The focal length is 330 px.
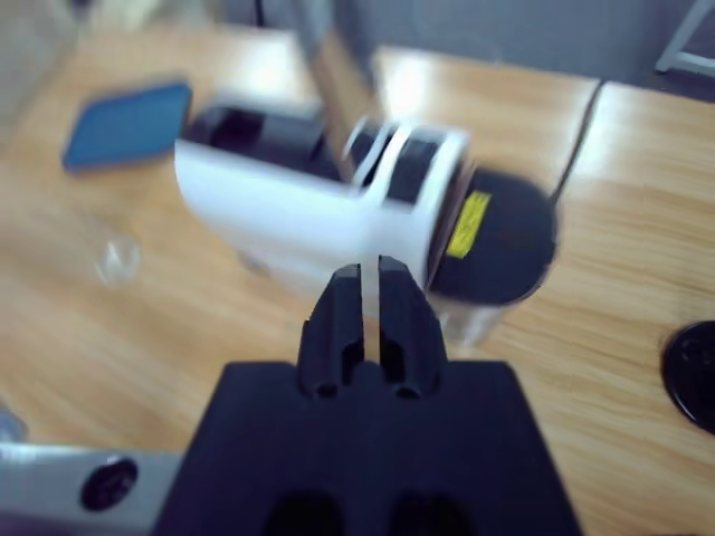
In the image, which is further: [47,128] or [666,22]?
[666,22]

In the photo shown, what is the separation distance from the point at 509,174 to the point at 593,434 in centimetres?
26.2

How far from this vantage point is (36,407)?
1.414 feet

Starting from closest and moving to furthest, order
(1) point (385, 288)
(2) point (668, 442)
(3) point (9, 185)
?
(1) point (385, 288)
(2) point (668, 442)
(3) point (9, 185)

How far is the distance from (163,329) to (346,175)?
14.68 inches

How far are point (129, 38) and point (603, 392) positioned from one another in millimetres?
1033

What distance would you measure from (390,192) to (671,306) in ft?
1.146

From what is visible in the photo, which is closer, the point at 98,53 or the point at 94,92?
the point at 94,92

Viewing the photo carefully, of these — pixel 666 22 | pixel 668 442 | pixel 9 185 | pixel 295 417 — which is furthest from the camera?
pixel 666 22

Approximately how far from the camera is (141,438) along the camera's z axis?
15.40 inches

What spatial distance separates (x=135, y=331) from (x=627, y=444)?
1.892 feet

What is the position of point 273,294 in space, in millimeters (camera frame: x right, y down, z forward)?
(-120, 14, 426)

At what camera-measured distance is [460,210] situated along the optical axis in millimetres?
232

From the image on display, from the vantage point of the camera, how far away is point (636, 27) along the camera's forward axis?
1473 millimetres

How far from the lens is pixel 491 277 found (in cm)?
21.3

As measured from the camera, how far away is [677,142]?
0.400 metres

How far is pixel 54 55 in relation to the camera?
0.816m

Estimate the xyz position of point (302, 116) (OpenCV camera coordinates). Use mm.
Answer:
(-43, -110, 218)

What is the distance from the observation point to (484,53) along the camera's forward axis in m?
1.560

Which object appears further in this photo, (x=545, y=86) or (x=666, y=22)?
(x=666, y=22)

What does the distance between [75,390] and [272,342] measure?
279 millimetres

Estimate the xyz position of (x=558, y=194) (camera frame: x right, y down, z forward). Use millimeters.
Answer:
(233, -108, 403)

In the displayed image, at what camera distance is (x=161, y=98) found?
59.2cm
